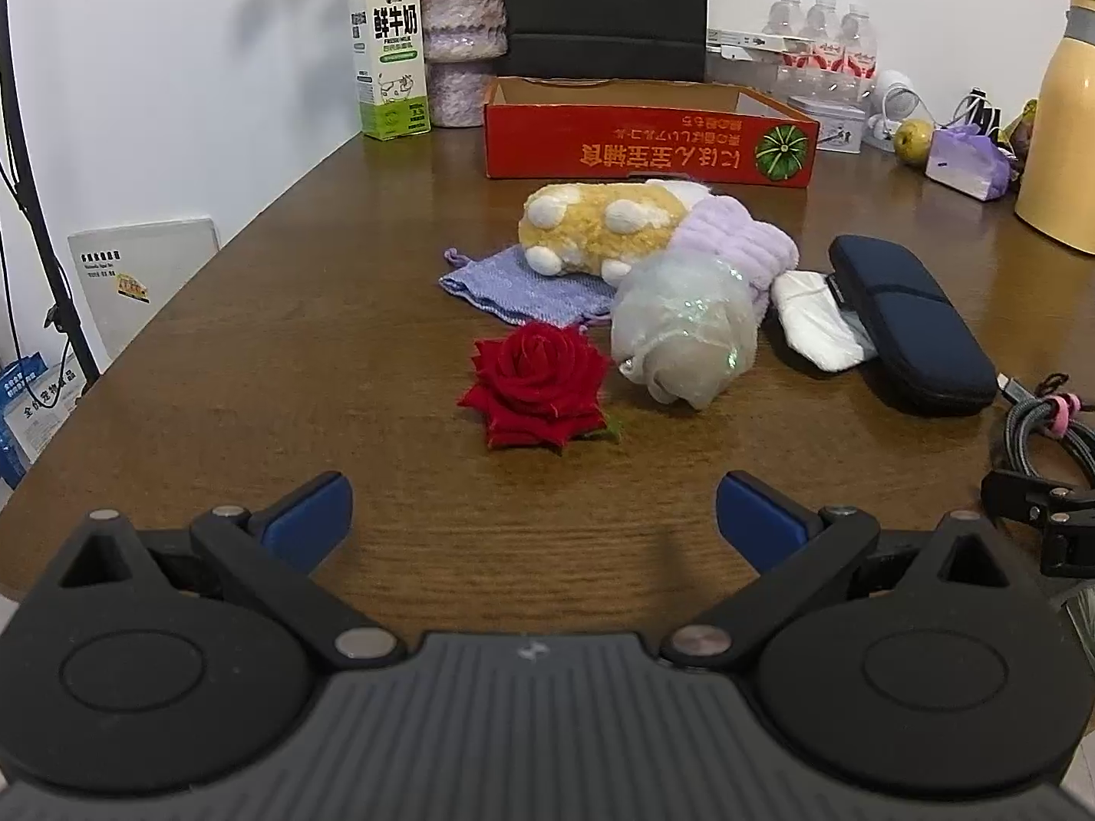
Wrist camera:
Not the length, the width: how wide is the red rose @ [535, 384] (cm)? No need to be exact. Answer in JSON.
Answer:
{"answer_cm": 5}
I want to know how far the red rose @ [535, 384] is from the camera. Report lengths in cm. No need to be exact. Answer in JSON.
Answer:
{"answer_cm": 22}
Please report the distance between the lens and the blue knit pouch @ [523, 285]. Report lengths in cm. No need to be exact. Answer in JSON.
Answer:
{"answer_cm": 33}
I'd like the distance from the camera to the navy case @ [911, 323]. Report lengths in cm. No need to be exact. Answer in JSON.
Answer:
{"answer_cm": 25}
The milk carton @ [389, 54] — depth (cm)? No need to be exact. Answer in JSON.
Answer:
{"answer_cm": 64}
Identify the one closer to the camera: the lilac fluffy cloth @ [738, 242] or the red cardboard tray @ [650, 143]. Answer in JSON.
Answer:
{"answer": "lilac fluffy cloth"}
